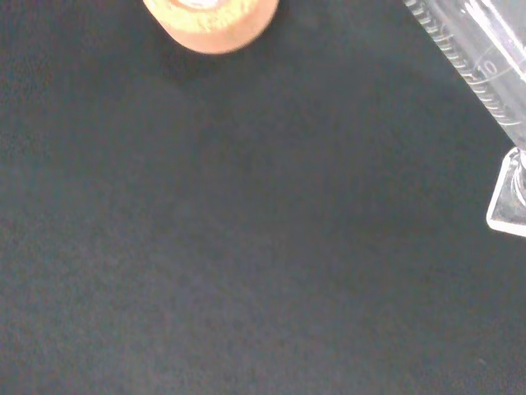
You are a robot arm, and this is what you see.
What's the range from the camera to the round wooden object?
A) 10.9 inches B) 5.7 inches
A
